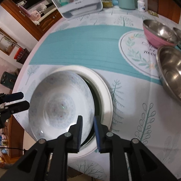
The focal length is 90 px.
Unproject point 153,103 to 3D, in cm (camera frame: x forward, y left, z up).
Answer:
(14.2, -13.5, -2.4)

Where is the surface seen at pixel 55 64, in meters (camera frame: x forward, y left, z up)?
(0.253, 0.113, 0.087)

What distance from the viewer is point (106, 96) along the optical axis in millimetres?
157

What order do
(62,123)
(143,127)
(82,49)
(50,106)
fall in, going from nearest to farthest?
1. (143,127)
2. (62,123)
3. (50,106)
4. (82,49)

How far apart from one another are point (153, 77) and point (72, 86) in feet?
0.629

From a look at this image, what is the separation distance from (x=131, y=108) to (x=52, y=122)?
0.583ft

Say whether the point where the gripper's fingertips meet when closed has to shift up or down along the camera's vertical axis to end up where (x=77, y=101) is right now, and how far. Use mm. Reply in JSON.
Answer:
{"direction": "up", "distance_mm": 21}

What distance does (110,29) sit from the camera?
248 mm

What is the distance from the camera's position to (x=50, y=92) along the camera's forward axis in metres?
0.199

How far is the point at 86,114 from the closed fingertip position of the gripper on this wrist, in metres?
0.031

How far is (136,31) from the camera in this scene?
8.54 inches

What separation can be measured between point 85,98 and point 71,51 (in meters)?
0.178

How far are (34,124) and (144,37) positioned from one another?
42.2 centimetres

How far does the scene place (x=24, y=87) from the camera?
0.276m

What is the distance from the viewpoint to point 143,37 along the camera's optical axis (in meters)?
0.202

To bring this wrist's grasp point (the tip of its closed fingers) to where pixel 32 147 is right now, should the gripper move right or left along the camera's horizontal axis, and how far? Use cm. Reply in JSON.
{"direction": "left", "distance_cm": 4.8}

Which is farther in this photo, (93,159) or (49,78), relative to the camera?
(49,78)

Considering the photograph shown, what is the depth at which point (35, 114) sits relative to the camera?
18.2 centimetres

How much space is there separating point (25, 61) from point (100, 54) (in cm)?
41.7

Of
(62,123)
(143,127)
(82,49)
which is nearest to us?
(143,127)

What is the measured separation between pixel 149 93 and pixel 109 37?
0.208m

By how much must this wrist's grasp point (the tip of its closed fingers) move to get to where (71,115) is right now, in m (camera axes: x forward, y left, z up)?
(0.041, 0.036, -0.007)

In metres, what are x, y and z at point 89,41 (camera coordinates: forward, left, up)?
(0.247, 0.001, 0.162)

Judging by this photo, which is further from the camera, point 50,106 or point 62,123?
point 50,106

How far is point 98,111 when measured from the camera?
0.148 metres

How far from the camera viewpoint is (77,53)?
24.2cm
